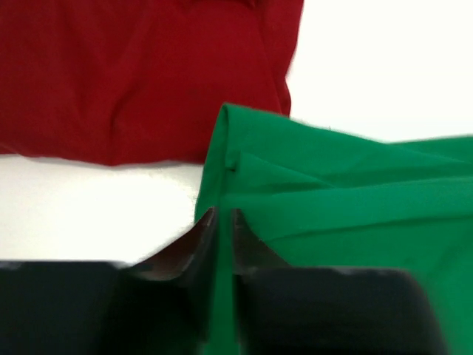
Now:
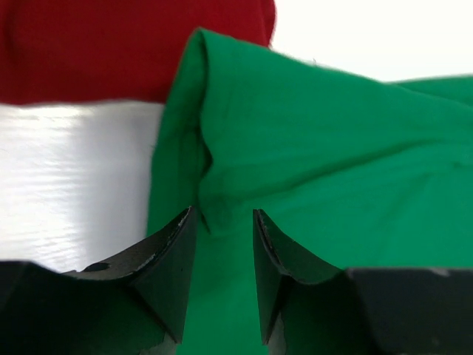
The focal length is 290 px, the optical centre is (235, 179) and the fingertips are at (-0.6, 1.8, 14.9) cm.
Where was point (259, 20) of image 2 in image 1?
[275, 99]
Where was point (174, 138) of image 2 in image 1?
[211, 189]
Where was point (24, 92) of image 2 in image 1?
[114, 157]
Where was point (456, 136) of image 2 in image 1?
out of view
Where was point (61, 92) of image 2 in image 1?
[137, 157]
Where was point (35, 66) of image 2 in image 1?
[124, 139]
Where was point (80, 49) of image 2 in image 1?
[151, 127]
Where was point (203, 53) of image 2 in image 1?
[226, 120]
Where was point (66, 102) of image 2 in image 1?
[140, 163]
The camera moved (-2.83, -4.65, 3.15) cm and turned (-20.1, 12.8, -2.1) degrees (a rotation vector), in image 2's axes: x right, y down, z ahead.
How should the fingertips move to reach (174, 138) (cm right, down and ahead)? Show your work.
Match in image 1: (211, 189)
Lens distortion: small
Corrected for the turn = (211, 189) rotated by (20.1, -12.8, 2.1) degrees = (141, 79)
Shift in y = 79 - 138 = -59 px
Pixels from centre = 79 - 179 = -100 px
Depth = (focal length × move down - pixels from centre × move ahead) / shift = (290 × (-4.65) - (-100) × 3.15) / (-59) = (-1348.5 - (-315)) / (-59) = -1033.5 / (-59) = 17.5 cm
Right of the camera = (x - centre x) × depth / focal length = (174 - 235) × 17.5 / 290 = -3.7 cm
Down from the camera = (y - centre y) × depth / focal length = (138 - 179) × 17.5 / 290 = -2.5 cm
From the fingertips = (right, down, depth) - fingertips = (-3.7, -2.5, 17.5) - (-0.6, 1.8, 14.9) = (-3.1, -4.3, 2.6) cm
Would the fingertips close on that exact spot? no
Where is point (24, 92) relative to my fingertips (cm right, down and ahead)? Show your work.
Match in image 1: (114, 157)
Lens distortion: small
Corrected for the turn = (114, 157) rotated by (20.1, -12.8, 2.1) degrees = (12, 28)
Shift in y = 28 - 92 = -64 px
Pixels from centre = 28 - 179 = -151 px
Depth = (focal length × move down - pixels from centre × move ahead) / shift = (290 × (-4.65) - (-151) × 3.15) / (-64) = (-1348.5 - (-475.65)) / (-64) = -872.85 / (-64) = 13.6 cm
Right of the camera = (x - centre x) × depth / focal length = (24 - 235) × 13.6 / 290 = -9.9 cm
Down from the camera = (y - centre y) × depth / focal length = (92 - 179) × 13.6 / 290 = -4.1 cm
From the fingertips = (right, down, depth) - fingertips = (-9.9, -4.1, 13.6) - (-0.6, 1.8, 14.9) = (-9.3, -5.9, -1.3) cm
Would the fingertips close on that exact spot? no
